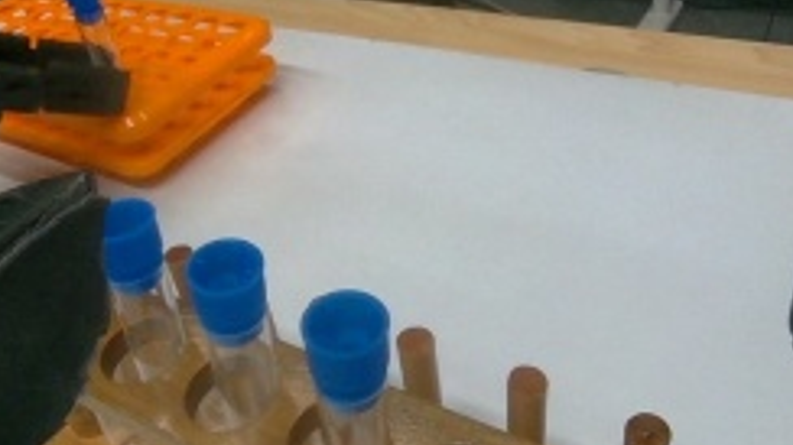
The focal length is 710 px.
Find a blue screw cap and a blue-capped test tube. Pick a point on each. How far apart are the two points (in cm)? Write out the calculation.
Blue screw cap: at (134, 254), depth ≈ 16.1 cm
Blue-capped test tube: at (346, 319), depth ≈ 13.2 cm
Difference across the image ≈ 5.0 cm
Depth difference = 16.1 - 13.2 = 2.9 cm
Straight-line distance = √(difference across the image² + depth difference²) = √(5.0² + 2.9²) = 5.8 cm
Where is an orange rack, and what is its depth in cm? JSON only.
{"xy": [196, 63], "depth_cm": 39.8}
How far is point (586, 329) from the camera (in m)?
0.273
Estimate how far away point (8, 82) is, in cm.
30.3
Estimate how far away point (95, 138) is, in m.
0.378
